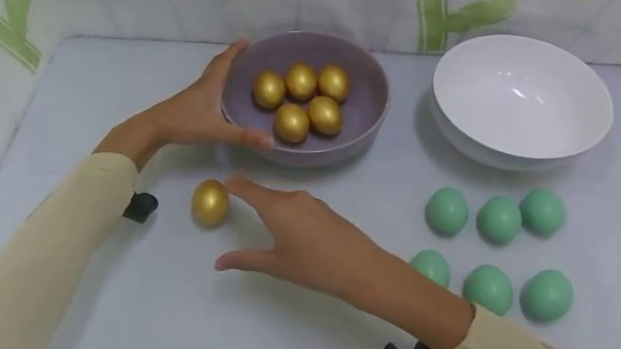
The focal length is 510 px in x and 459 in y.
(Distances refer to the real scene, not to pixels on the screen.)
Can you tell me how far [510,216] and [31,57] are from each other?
0.63 m

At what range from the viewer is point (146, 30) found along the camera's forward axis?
0.69 m

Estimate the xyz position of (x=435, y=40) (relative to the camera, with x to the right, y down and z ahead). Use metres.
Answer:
(0.173, -0.206, 0.693)

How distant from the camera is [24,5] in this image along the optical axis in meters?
0.62

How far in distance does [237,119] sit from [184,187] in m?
0.12

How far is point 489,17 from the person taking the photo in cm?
64.2

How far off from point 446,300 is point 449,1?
0.41 metres

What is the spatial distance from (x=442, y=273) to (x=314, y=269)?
0.570 feet

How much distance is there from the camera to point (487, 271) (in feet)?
1.75

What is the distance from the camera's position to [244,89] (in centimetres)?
63.9

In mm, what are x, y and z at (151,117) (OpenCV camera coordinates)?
(-160, -64, 502)

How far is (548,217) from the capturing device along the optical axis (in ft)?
1.90

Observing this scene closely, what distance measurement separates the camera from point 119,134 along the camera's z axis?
0.50 meters

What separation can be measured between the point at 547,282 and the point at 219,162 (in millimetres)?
387

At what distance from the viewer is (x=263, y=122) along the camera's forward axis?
63.6 cm

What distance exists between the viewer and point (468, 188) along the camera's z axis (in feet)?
2.04

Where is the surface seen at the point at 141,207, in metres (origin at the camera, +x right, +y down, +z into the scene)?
(-0.183, 0.039, 0.548)
